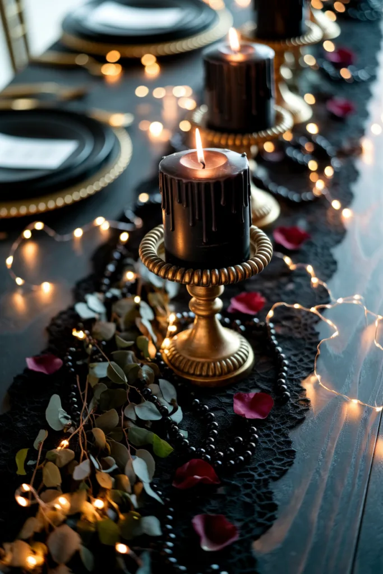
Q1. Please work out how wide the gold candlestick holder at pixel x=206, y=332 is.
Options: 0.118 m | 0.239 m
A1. 0.118 m

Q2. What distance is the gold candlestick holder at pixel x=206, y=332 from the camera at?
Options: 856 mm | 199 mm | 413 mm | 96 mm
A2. 856 mm

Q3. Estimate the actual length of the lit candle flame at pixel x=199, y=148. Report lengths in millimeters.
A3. 32 mm

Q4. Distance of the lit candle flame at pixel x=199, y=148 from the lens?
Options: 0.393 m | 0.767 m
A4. 0.767 m

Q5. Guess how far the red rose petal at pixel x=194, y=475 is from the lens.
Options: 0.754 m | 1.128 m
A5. 0.754 m

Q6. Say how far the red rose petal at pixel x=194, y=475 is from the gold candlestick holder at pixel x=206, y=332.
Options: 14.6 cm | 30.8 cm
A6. 14.6 cm

